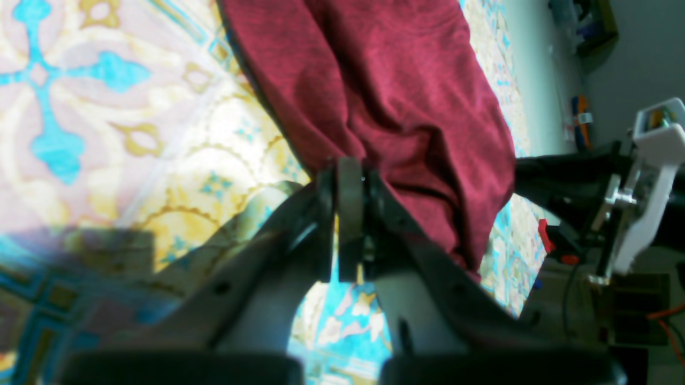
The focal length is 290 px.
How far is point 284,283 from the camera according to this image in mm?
80

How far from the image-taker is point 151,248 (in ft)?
0.301

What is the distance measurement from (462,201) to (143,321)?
0.543ft

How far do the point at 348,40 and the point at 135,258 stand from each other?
12.9 centimetres

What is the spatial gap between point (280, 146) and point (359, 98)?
1.98 inches

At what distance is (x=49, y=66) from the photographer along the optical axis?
3.12 inches

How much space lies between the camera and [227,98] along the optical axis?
0.116m

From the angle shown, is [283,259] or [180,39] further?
[180,39]

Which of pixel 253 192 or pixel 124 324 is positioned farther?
pixel 253 192

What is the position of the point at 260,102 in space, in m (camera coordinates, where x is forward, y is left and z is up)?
(0.126, 0.038, 0.040)

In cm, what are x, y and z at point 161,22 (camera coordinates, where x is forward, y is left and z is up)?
(10.1, 6.6, 6.1)

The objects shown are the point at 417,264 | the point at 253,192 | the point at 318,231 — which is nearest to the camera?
the point at 417,264

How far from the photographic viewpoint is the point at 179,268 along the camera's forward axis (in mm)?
97

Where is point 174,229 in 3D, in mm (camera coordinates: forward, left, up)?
(97, 58, -11)

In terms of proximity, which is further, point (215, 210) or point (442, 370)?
point (215, 210)

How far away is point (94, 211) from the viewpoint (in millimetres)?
83

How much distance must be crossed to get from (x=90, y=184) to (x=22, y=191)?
1.4 centimetres

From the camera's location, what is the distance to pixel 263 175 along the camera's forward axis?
12.3 cm

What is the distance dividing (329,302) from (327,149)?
0.232 ft

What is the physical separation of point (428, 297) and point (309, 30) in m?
0.123

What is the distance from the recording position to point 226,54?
0.385ft

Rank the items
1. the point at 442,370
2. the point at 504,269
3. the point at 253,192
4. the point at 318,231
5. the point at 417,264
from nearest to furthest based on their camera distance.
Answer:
the point at 442,370
the point at 417,264
the point at 318,231
the point at 253,192
the point at 504,269

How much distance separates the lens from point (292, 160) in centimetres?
13.4
